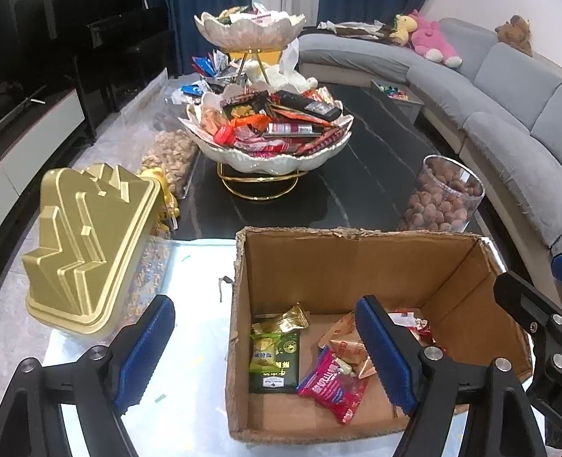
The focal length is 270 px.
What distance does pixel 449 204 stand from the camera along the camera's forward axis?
286mm

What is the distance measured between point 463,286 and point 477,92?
167.2cm

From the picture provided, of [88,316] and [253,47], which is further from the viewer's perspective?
[253,47]

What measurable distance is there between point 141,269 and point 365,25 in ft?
7.73

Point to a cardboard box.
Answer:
(356, 262)

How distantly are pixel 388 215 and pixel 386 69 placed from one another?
1.52 meters

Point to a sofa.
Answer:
(541, 138)

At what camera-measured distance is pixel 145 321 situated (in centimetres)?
9.0

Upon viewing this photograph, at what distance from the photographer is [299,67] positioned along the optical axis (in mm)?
1552

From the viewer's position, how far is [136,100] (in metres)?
0.34

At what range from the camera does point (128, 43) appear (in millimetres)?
1290

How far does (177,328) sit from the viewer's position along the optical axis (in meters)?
0.29

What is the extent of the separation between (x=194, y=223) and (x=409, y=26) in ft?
8.09

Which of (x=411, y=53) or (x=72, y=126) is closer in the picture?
(x=72, y=126)

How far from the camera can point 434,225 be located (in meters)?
0.32

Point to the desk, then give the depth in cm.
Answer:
(189, 421), 22.1 cm

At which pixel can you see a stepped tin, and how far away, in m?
[87,249], 0.205 m

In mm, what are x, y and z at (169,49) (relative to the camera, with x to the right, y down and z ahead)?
(-946, -1554, 1830)

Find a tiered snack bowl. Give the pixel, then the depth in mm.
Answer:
[268, 147], 378 mm

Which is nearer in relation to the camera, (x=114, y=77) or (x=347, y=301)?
(x=347, y=301)

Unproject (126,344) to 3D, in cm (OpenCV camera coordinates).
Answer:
(-5.2, 4.0, 7.5)

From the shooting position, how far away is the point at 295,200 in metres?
0.45
